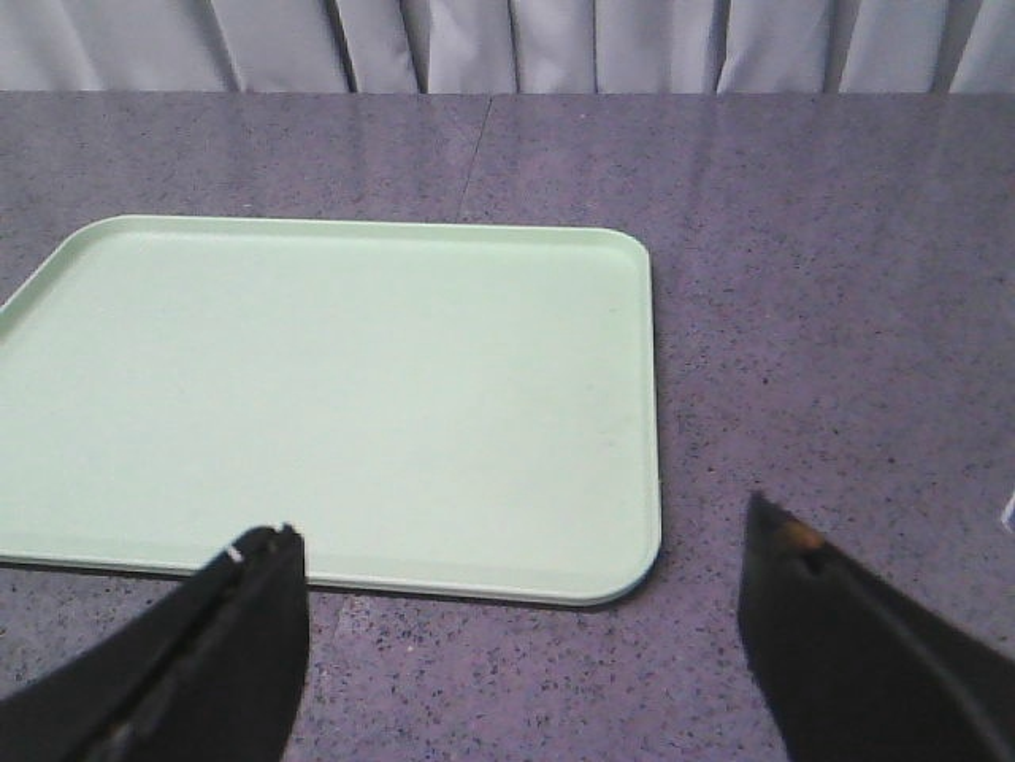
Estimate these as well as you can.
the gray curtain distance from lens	68.5 centimeters
